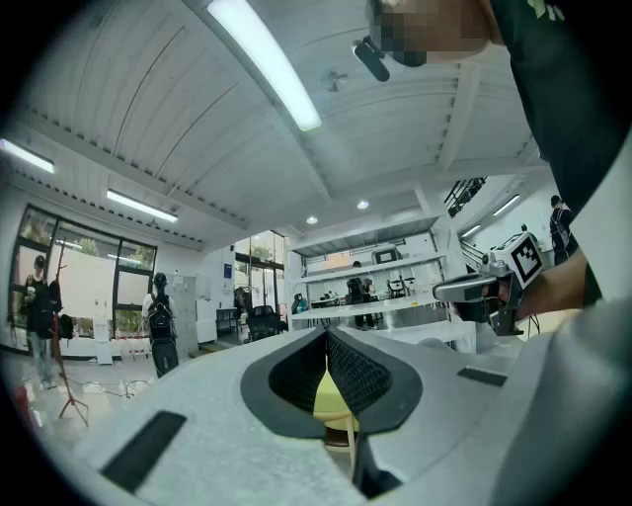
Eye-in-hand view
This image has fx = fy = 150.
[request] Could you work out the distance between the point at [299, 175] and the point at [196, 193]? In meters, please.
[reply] around 1.68 meters
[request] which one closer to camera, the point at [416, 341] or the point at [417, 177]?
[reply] the point at [416, 341]
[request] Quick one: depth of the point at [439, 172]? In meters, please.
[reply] around 1.76 meters
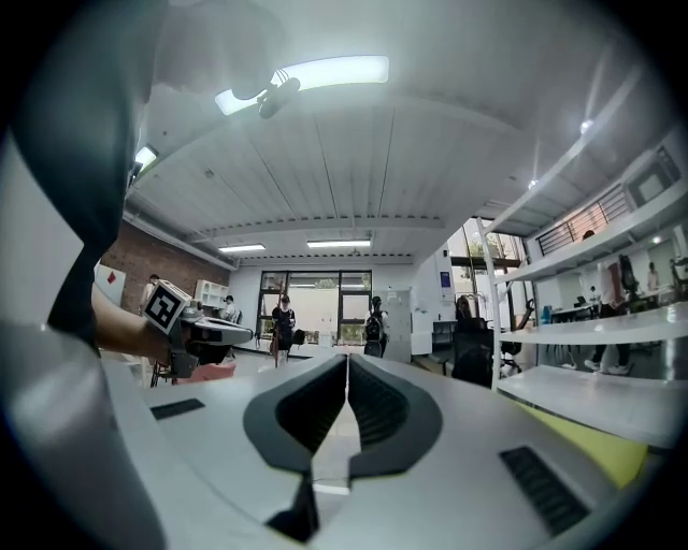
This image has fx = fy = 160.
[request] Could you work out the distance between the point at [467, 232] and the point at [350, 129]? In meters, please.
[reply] around 5.26 meters
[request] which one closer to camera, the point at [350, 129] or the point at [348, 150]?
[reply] the point at [350, 129]
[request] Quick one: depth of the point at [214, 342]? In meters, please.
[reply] around 0.21 meters
